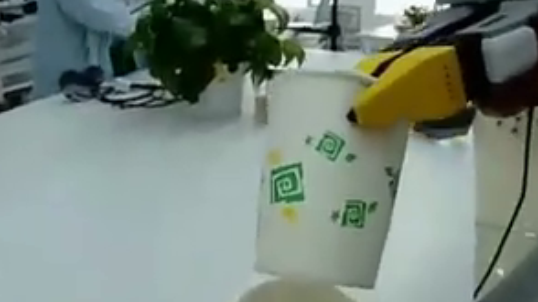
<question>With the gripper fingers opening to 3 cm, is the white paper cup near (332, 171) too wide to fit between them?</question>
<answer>yes</answer>
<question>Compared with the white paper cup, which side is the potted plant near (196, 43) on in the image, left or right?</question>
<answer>left</answer>
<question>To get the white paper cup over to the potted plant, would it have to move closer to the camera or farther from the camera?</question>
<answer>farther</answer>
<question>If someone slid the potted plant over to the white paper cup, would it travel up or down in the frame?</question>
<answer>down</answer>
